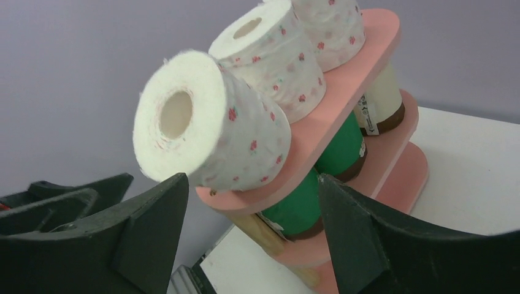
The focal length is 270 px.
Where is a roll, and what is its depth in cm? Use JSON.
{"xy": [211, 128], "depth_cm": 19.2}
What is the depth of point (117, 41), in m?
0.51
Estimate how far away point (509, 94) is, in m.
0.52
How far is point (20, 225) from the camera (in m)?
0.22
